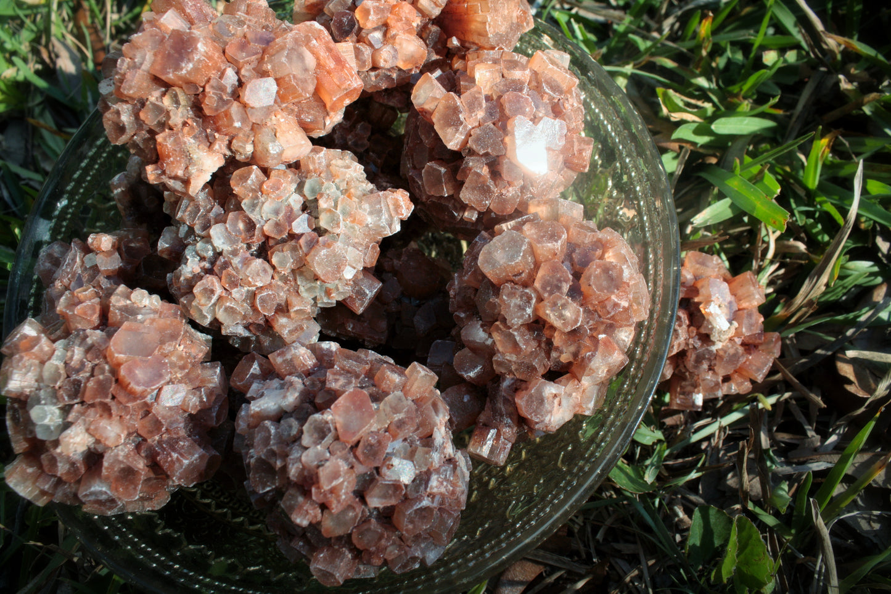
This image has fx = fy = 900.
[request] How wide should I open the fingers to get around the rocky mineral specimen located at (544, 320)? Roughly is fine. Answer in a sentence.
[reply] The physical width of the rocky mineral specimen located at (544, 320) comes out to 4 cm.
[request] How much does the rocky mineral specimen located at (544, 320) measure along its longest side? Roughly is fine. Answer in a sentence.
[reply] Lengthwise, the rocky mineral specimen located at (544, 320) comes in at around 6 cm.
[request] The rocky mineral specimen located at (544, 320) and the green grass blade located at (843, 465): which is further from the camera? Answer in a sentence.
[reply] When the rocky mineral specimen located at (544, 320) and the green grass blade located at (843, 465) are compared by camera distance, the farther is the green grass blade.
